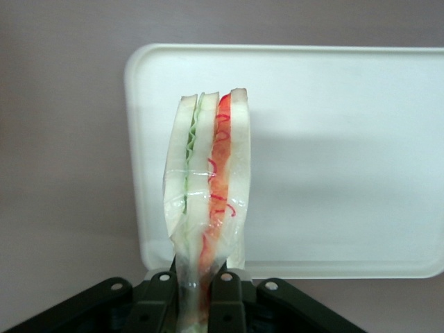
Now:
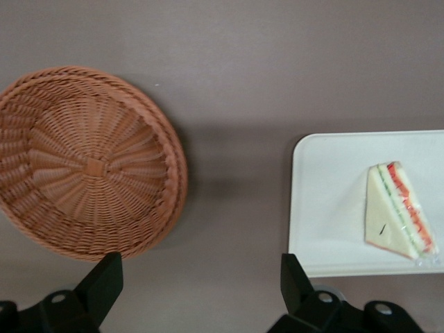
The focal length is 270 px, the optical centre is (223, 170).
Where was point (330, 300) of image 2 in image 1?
on the gripper
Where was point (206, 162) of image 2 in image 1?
out of view
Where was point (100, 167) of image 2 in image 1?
out of view
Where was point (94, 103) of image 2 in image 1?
out of view
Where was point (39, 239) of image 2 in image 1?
out of view
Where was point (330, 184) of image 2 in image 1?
hidden
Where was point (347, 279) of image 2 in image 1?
hidden
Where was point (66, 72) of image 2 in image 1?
out of view
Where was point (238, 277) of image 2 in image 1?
[78, 276]
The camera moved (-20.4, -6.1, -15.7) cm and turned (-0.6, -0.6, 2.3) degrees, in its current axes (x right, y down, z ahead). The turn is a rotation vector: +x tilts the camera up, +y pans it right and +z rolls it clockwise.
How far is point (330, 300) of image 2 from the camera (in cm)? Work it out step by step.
Match in image 1: it moves with the camera, so can't triangulate
Estimated depth ~ 10.1 cm
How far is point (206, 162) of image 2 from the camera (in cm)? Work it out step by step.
Match in image 1: out of view, so can't triangulate
Estimated depth ~ 43.3 cm
